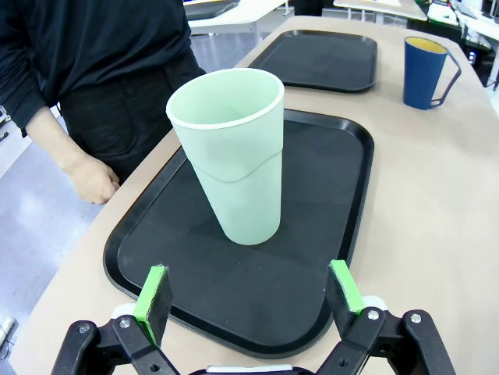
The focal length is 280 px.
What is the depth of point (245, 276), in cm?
27.3
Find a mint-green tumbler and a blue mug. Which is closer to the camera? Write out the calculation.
Mint-green tumbler: pixel (239, 164), depth ≈ 19.7 cm
Blue mug: pixel (425, 55), depth ≈ 34.2 cm
Depths: 19.7 < 34.2
Closer to the camera: mint-green tumbler
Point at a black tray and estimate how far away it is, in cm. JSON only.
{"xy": [323, 60], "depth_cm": 57.0}
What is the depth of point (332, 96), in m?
0.472
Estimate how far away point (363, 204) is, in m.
0.297
